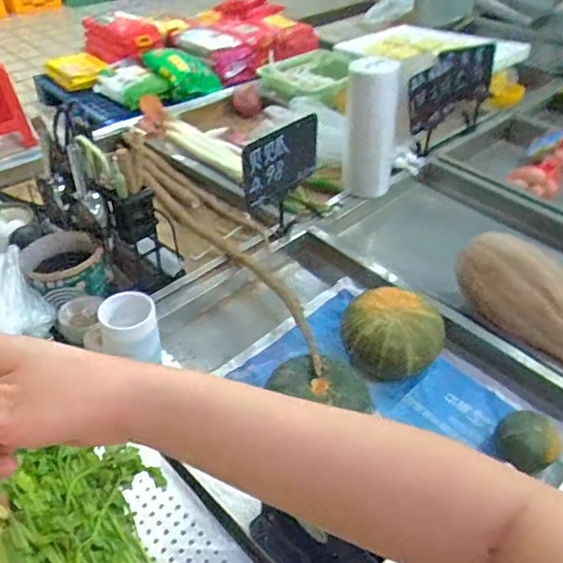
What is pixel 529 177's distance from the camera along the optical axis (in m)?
1.136

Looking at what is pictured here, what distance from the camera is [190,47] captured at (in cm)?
214.1

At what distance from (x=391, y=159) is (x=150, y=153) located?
1.784ft

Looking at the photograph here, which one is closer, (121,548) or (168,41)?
(121,548)

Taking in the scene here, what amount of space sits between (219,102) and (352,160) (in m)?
0.535

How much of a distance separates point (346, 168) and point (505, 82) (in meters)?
0.560

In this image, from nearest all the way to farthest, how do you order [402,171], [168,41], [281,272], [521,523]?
[521,523]
[281,272]
[402,171]
[168,41]

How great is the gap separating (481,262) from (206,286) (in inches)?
18.40

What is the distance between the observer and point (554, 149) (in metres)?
1.124

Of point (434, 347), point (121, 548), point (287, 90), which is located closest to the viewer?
point (121, 548)

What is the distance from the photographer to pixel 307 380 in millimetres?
783

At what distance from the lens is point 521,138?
46.14 inches

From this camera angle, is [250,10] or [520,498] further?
[250,10]

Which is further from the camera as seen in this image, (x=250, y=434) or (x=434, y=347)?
(x=434, y=347)

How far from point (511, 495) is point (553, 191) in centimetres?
96.8

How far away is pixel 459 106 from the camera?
1203mm

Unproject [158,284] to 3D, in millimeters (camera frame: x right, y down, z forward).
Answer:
(-226, 6, 1003)

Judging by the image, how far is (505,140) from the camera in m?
1.208

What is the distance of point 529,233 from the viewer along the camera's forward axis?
1053 mm

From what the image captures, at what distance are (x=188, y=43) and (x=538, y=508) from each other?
219.4 cm

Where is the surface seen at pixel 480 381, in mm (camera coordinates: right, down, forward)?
(312, 157, 855)

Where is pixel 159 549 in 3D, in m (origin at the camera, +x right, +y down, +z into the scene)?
(-0.149, 0.327, 0.665)

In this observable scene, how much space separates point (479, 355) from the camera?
0.870m
